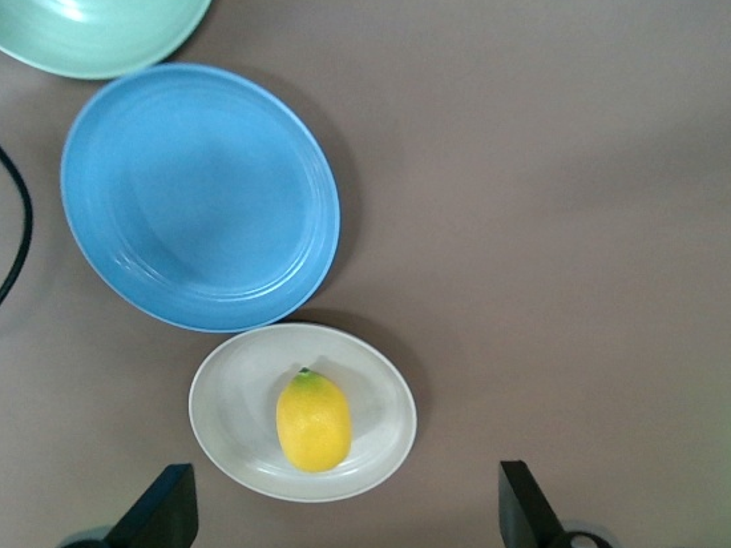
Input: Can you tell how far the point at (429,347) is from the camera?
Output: About 0.434 m
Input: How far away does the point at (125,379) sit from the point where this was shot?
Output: About 0.467 m
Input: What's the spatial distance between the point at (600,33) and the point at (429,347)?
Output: About 0.261 m
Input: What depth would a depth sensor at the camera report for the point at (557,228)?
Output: About 0.383 m
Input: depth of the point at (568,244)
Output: About 0.388 m
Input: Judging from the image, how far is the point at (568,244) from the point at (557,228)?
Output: About 0.016 m
